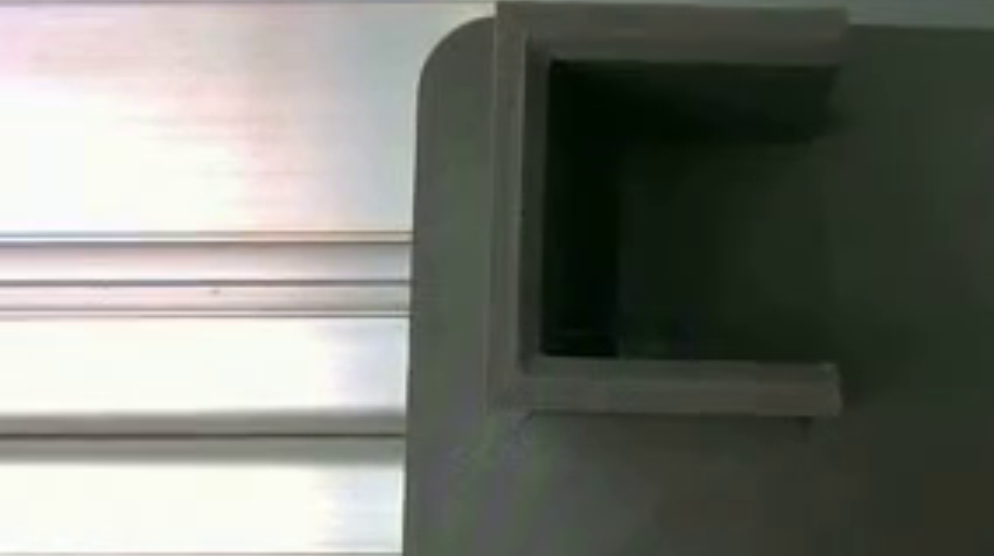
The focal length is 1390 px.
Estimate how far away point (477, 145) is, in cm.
16.8
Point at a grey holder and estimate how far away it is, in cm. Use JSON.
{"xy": [624, 110], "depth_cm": 15.2}
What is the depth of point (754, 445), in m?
0.17
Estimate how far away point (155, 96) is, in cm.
17.4
